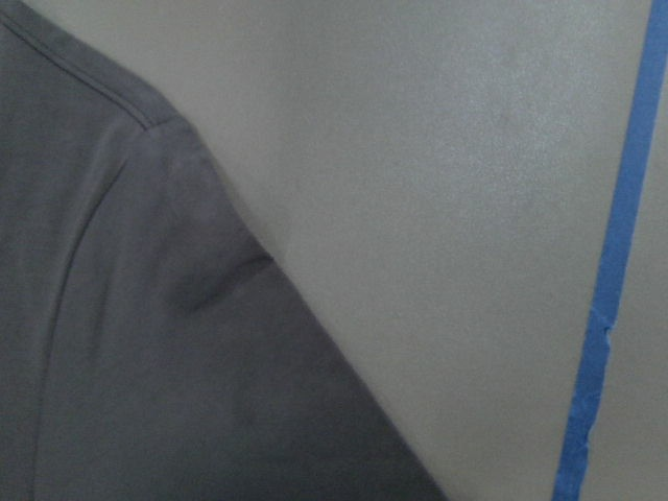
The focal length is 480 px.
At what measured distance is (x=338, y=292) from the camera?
0.195m

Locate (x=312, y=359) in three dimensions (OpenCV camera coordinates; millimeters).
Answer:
(-9, 44, 192)

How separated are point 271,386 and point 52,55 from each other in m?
0.177

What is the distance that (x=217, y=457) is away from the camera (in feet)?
0.623

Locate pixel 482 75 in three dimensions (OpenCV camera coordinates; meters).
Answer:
(0.062, -0.073, 0.202)

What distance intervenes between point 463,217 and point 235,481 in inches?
5.43

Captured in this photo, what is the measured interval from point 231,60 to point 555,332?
0.578ft

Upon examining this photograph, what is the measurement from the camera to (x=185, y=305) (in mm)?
199

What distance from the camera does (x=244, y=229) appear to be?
200 mm

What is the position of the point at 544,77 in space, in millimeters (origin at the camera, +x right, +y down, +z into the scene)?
(86, -71, 200)

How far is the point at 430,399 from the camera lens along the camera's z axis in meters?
0.187

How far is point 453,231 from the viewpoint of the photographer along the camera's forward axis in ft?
0.638

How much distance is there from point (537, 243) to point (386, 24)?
0.369 feet

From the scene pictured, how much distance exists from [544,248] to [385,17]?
0.119 meters

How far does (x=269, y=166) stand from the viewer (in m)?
0.204

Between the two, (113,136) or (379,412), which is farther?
(113,136)

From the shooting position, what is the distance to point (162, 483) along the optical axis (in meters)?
0.191

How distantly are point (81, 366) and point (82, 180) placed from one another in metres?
0.079

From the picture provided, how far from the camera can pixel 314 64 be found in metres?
0.209
